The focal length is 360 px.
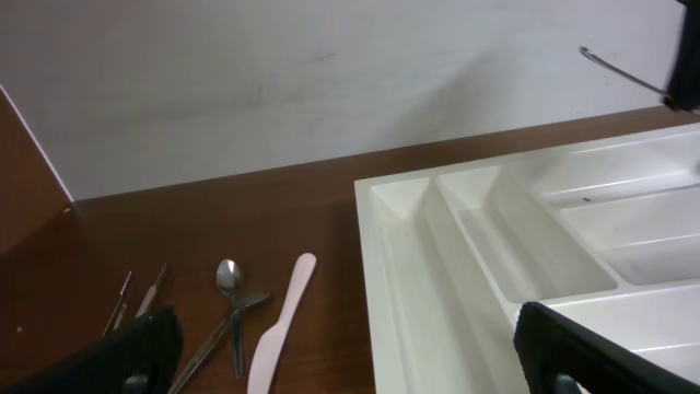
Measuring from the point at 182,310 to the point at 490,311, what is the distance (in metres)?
0.293

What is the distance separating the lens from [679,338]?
0.239 metres

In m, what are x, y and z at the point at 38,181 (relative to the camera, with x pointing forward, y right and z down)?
(0.606, -0.540, -0.029)

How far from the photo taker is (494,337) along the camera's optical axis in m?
0.277

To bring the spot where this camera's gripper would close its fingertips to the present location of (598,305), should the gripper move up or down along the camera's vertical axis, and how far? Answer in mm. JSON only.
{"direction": "down", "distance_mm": 37}

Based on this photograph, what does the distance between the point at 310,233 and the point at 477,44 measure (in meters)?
0.391

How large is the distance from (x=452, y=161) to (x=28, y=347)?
0.550 metres

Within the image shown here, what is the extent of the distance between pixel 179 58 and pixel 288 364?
0.489 metres

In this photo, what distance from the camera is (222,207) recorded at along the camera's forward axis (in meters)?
0.535

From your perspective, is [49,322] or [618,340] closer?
[618,340]

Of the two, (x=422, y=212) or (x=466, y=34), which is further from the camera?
(x=466, y=34)

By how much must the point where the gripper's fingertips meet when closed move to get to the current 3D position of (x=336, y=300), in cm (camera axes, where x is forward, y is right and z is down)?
(24.3, -1.4, 6.4)

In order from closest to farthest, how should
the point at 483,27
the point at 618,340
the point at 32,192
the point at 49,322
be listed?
1. the point at 618,340
2. the point at 49,322
3. the point at 483,27
4. the point at 32,192

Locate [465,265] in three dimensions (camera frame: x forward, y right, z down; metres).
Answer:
(0.315, 0.101, 0.060)

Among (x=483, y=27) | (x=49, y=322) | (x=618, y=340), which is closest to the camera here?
(x=618, y=340)

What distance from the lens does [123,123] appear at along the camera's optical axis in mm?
592

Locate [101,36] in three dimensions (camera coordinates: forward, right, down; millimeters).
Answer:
(536, -383, -246)

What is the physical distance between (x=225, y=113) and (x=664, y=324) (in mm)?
588

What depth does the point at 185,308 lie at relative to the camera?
0.361m

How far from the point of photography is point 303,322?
12.66 inches

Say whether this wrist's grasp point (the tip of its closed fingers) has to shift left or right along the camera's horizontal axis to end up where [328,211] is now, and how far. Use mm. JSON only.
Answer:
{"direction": "left", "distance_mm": 30}

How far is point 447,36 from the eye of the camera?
1.782 feet

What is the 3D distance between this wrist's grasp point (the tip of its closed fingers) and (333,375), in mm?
206

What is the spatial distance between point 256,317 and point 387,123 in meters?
0.387

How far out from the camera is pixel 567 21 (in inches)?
21.07

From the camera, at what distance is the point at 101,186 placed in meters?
0.642
